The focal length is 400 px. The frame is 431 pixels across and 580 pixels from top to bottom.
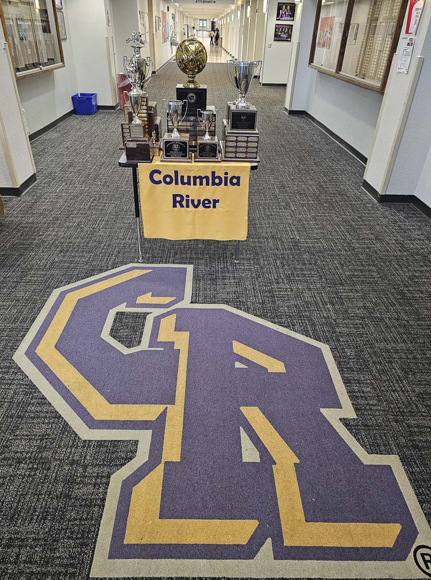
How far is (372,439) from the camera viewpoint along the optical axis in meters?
1.76

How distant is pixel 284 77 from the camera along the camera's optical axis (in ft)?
36.3

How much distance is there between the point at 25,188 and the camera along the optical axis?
4.07 m

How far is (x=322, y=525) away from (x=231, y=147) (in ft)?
7.24

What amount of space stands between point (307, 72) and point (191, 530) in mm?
7890

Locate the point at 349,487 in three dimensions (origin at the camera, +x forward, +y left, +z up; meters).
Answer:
(1.57, -0.53, -0.78)

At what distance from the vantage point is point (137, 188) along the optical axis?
8.93 ft

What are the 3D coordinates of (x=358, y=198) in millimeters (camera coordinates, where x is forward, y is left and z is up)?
(4184, -1518, 964)

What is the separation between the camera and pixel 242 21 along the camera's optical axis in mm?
18281

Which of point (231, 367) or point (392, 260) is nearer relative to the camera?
point (231, 367)

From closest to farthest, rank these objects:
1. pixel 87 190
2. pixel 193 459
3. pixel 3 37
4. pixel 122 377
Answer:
pixel 193 459, pixel 122 377, pixel 3 37, pixel 87 190

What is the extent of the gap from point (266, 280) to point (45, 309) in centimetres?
150

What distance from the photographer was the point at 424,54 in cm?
332

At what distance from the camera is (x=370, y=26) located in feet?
14.7

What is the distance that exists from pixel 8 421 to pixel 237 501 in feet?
3.54

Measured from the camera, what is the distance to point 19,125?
381 centimetres

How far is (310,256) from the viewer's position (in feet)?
10.3

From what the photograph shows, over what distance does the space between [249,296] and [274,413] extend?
3.15 ft

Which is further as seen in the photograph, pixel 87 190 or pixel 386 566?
pixel 87 190

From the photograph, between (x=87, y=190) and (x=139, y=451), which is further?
(x=87, y=190)

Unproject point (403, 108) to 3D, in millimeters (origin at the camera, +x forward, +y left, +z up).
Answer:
(3561, -1690, 1638)

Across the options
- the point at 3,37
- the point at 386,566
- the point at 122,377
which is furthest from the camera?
the point at 3,37

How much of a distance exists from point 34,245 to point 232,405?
218 centimetres
